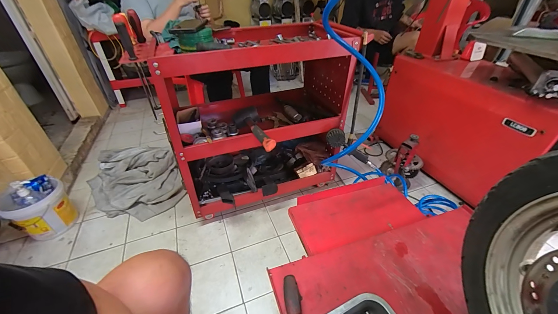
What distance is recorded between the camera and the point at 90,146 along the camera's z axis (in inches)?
61.57

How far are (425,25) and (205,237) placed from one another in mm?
1453

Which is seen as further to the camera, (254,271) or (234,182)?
(234,182)

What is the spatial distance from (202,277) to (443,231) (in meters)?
0.781

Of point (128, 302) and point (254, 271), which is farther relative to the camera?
point (254, 271)

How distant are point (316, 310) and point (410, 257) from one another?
26.1 cm

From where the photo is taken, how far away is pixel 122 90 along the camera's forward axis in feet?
6.598

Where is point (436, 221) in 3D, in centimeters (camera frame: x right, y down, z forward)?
(42.9, 17.6, 65.5)

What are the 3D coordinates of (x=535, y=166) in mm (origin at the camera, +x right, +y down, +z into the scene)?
(379, 14, 354)

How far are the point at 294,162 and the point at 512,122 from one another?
32.66 inches

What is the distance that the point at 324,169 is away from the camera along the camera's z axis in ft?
3.746

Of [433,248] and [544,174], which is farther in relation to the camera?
[433,248]

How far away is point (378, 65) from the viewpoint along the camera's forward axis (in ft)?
6.714

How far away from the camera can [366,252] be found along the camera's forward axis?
0.581 m

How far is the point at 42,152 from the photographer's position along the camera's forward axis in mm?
1093

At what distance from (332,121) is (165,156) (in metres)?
0.905

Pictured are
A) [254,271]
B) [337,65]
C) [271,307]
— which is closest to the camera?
[271,307]

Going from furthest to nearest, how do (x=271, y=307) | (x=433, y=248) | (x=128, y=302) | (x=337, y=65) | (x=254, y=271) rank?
(x=337, y=65) > (x=254, y=271) > (x=271, y=307) > (x=433, y=248) > (x=128, y=302)

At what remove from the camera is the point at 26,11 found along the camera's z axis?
1342 millimetres

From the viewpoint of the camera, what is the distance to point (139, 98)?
2.097m

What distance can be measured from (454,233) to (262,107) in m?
0.905

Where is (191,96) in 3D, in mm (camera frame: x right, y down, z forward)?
(-580, -403, 1585)

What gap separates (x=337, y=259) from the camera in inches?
22.36
